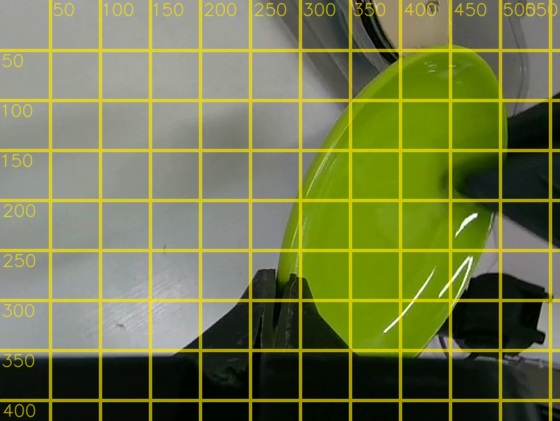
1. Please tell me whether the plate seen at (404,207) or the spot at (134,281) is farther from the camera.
The spot at (134,281).
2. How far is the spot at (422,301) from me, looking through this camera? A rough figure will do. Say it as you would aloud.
Twenty-two centimetres.
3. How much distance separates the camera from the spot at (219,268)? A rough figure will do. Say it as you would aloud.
Thirty-five centimetres.
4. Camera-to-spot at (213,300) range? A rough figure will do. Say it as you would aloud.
Thirty-five centimetres.
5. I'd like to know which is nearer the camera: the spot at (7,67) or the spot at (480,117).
The spot at (480,117).
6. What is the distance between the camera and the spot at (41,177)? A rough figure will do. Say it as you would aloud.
Twenty-six centimetres.
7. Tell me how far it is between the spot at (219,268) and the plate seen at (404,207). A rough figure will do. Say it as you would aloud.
Nineteen centimetres.
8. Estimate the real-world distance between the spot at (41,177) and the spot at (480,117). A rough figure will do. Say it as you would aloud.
Twenty-three centimetres.
